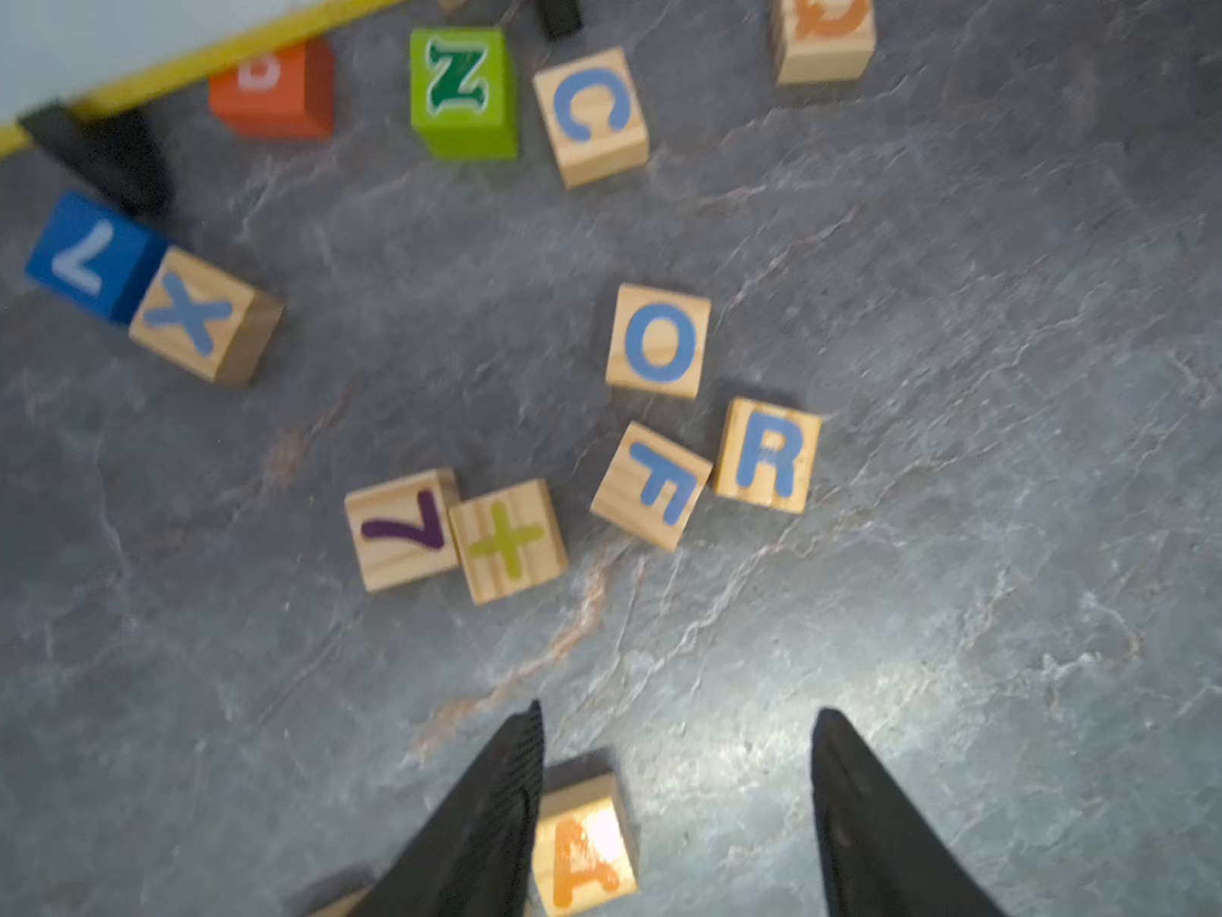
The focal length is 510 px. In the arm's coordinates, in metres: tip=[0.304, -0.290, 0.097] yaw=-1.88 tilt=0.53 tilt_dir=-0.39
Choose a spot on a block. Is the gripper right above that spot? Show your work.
Block: pixel (95, 259)
Spot straight below the gripper: (649, 625)
Offset right in the picture ≈ -0.173 m
Offset up in the picture ≈ 0.111 m
Picture right, in the arm's axes = (cos(yaw), sin(yaw)) = (cos(-1.88), sin(-1.88)) = (-0.304, -0.953)
Picture up, in the arm's axes = (-sin(yaw), cos(yaw)) = (0.953, -0.304)
Move = offset right × picture right + offset up × picture up = -0.173 × (-0.304, -0.953) + 0.111 × (0.953, -0.304) = (0.158, 0.131) m
Target = tip + move = (0.304, -0.290) + (0.158, 0.131) = (0.462, -0.159) m
Distance to move = √(0.158² + 0.131²) = 0.205 m
Lined up (within 0.02 m)? 0.205 ≥ 0.02, so no
